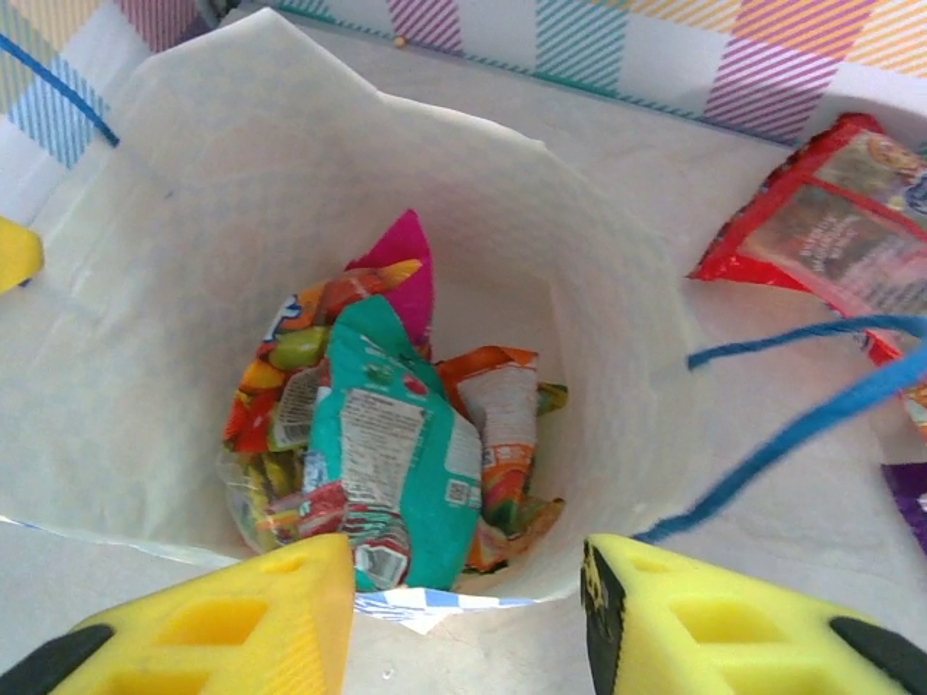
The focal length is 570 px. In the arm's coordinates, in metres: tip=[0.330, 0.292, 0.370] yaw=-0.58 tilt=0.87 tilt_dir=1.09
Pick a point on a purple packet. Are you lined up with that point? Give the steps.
Purple packet: pixel (905, 478)
Where the gripper would land if it went straight down: (519, 586)
Error right in the picture ≈ 0.275 m
Error up in the picture ≈ 0.068 m
Picture right, in the arm's axes = (cos(yaw), sin(yaw)) = (cos(-0.58), sin(-0.58)) = (0.836, -0.548)
Picture up, in the arm's axes = (-sin(yaw), cos(yaw)) = (0.548, 0.836)
Move = error right × picture right + error up × picture up = 0.275 × (0.836, -0.548) + 0.068 × (0.548, 0.836) = (0.267, -0.094) m
New position = tip + move = (0.330, 0.292) + (0.267, -0.094) = (0.597, 0.198) m
Distance to move = √(0.267² + (-0.094)²) = 0.283 m
Lined up (within 0.02 m)? 0.283 ≥ 0.02, so no
